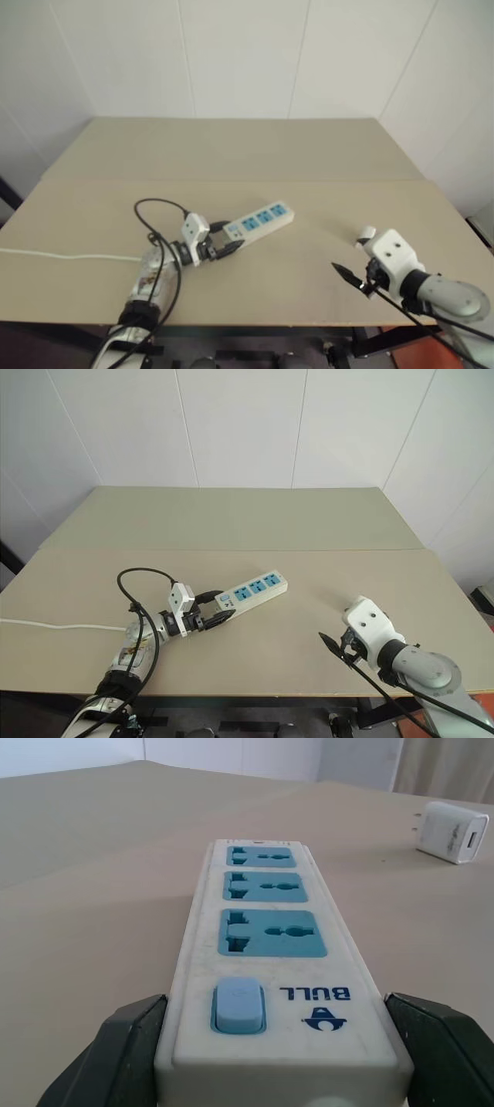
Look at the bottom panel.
<question>Report the depth value at the white charger at x=452, y=831. Answer in cm.</question>
<answer>30.8cm.</answer>
<question>Can you tell whether the white charger at x=452, y=831 is broader than 3cm? True or false?</question>
<answer>True.</answer>
